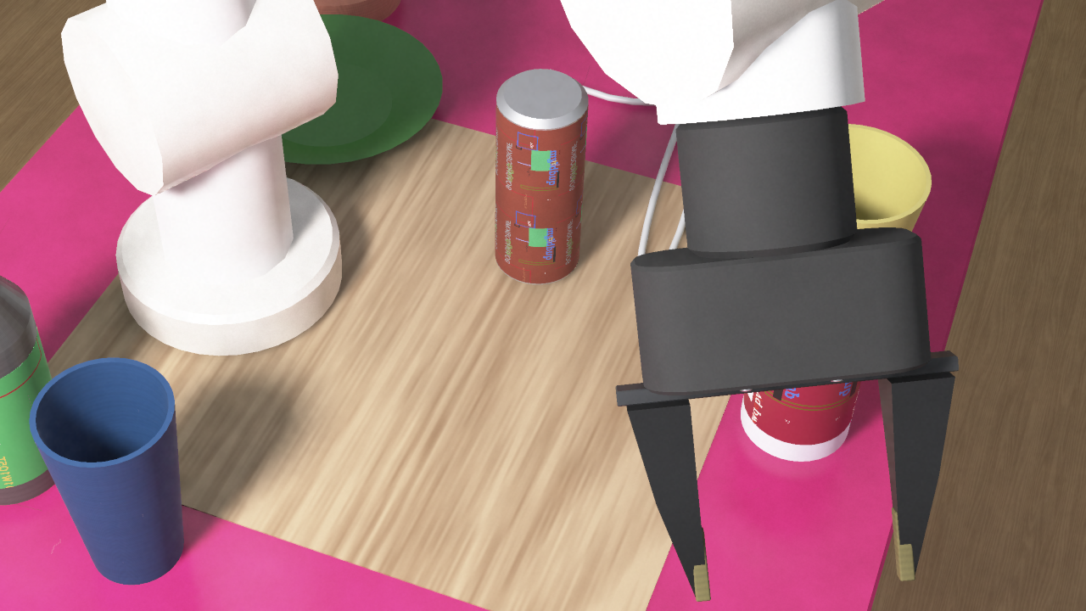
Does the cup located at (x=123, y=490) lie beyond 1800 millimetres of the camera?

no

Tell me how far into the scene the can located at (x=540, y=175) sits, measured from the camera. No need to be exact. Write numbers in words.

nine hundred fifty-one millimetres

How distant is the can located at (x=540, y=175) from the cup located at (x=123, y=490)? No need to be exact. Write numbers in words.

three hundred three millimetres

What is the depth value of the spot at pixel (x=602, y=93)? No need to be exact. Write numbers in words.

one thousand one hundred forty-five millimetres

